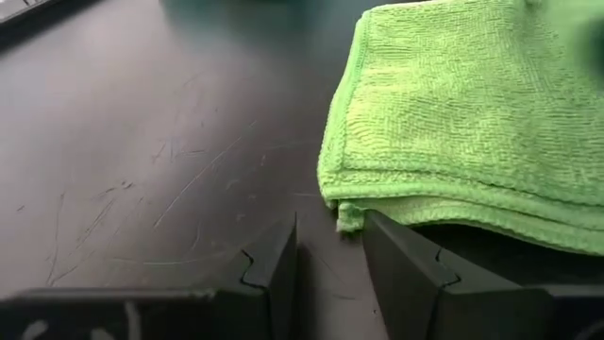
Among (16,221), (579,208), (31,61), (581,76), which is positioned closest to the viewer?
(579,208)

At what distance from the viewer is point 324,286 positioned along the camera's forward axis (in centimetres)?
9.8

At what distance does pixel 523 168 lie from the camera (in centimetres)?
9.6

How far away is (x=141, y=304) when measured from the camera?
0.035 m

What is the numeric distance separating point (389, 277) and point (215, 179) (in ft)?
0.278

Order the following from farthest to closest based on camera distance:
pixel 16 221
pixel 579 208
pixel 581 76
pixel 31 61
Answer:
pixel 31 61
pixel 16 221
pixel 581 76
pixel 579 208

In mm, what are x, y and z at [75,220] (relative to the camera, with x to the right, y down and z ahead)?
(-105, 22, 139)

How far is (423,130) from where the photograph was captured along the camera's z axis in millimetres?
112

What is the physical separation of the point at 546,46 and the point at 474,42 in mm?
33

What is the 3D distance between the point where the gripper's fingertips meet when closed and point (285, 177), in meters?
0.031

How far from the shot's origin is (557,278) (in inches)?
3.64

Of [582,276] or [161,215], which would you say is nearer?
[582,276]

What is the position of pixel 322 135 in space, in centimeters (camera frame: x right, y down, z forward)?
(0.8, -1.7, 13.9)

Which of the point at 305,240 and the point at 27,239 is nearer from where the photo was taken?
the point at 305,240

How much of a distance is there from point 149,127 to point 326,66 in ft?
0.347

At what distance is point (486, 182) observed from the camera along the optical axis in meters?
0.098

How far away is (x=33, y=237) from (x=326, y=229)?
134 mm

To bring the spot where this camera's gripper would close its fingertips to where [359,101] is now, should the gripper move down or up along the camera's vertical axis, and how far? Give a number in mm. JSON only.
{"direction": "up", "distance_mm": 49}

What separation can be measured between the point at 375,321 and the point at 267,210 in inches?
2.16

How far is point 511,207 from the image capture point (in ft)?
0.303

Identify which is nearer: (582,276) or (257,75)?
(582,276)

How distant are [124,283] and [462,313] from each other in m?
0.113

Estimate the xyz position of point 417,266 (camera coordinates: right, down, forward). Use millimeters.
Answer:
(25, 21, 67)

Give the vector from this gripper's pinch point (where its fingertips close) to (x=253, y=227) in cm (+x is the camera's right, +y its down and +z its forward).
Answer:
(-3.0, 0.2, 0.7)

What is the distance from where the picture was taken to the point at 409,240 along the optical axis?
80 mm

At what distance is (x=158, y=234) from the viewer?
12.3 centimetres

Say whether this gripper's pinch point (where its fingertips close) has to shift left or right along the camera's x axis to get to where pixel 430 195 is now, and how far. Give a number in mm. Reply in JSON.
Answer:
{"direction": "right", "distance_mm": 31}
